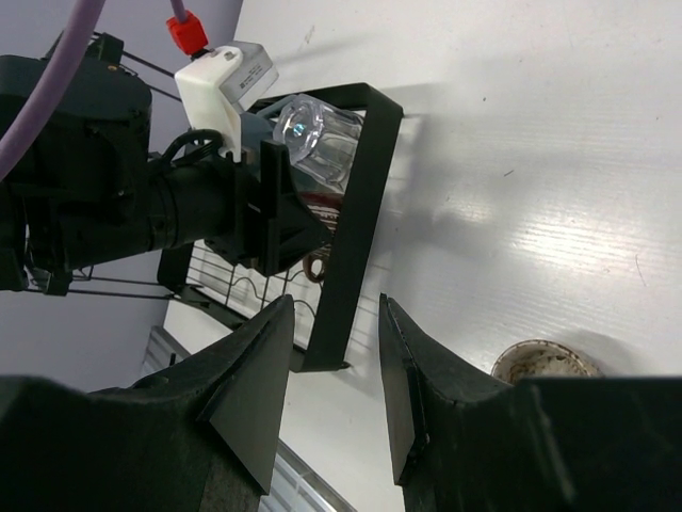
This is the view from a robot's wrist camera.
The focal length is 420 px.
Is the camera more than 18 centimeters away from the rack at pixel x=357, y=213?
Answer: Yes.
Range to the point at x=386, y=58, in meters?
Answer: 0.480
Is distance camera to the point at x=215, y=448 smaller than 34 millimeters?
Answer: No.
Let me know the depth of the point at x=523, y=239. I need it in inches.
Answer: 13.3
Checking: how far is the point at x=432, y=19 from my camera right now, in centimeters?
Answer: 44.0
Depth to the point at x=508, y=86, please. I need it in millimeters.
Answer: 366
